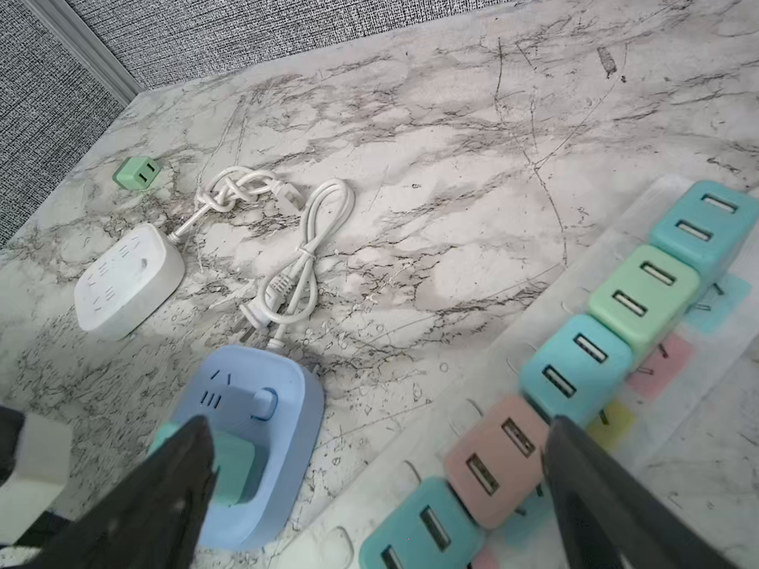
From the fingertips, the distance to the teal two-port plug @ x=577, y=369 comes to 91 mm.
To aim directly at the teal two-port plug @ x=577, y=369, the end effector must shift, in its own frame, down.
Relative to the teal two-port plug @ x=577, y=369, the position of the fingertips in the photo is lower.
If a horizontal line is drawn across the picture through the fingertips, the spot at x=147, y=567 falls below it.
